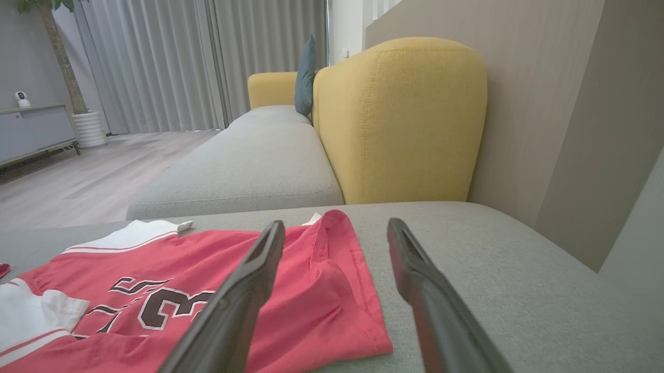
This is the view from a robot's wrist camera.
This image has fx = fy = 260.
**Question:** In this image, which is closer: the spot at [247, 37] or the spot at [431, 328]?
**Answer:** spot at [431, 328]

**Question:** Which of the spot at [459, 194] and the spot at [87, 28] is at the front, depth-wise?
**Answer:** spot at [459, 194]

**Question:** Checking: how far is the spot at [412, 353] from my camera right now, in cm? No need to be exact.
**Answer:** 22

**Question:** Is the spot at [143, 43] farther from the camera than the spot at [112, 343], or is it the other way around?
**Answer:** spot at [143, 43]

